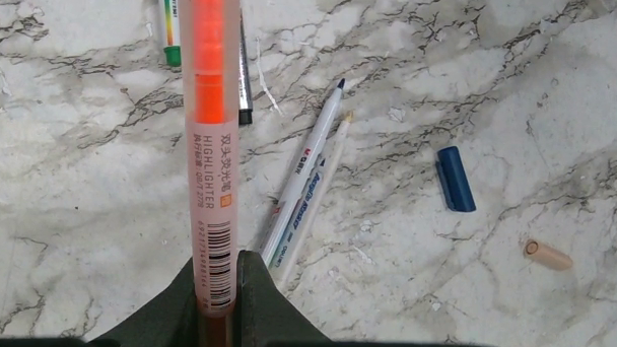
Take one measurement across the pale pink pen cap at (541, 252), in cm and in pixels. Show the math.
Physical size ~ 3.5 cm
Endpoints: (524, 244), (571, 267)
Apparent size = sqrt((571 - 524)**2 + (267 - 244)**2) = 52 px
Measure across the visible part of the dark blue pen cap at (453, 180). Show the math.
Physical size ~ 4.1 cm
Endpoints: (443, 148), (463, 212)
Apparent size = sqrt((463 - 443)**2 + (212 - 148)**2) = 67 px
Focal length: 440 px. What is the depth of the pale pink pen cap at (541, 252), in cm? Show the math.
Depth = focal length * physical size / apparent size = 440 * 3.5 / 52 = 29.6 cm
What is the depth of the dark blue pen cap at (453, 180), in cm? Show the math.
Depth = focal length * physical size / apparent size = 440 * 4.1 / 67 = 26.9 cm
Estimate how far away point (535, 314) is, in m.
0.300
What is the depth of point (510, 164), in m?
0.285
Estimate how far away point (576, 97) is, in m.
0.294
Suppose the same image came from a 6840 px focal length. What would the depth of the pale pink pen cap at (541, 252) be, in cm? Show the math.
Depth = focal length * physical size / apparent size = 6840 * 3.5 / 52 = 460.4 cm
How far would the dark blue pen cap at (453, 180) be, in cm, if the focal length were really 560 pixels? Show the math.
Depth = focal length * physical size / apparent size = 560 * 4.1 / 67 = 34.3 cm
